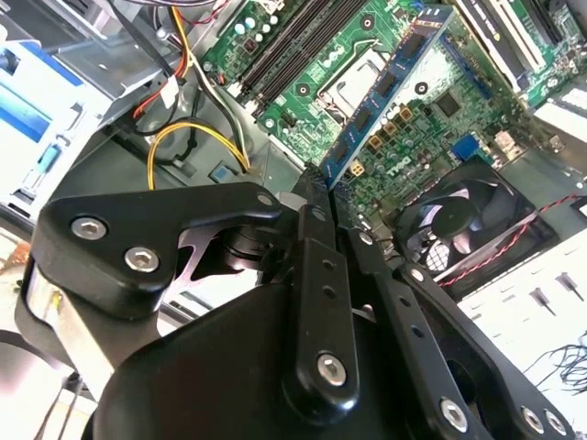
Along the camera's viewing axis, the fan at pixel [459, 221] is 27 cm out.
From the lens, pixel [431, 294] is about 11 cm away.
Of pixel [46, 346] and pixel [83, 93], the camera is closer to pixel [46, 346].
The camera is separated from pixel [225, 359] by 6 cm.
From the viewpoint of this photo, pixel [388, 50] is 30 cm away.
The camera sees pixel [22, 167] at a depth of 20 cm.
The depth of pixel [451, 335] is 10 cm.
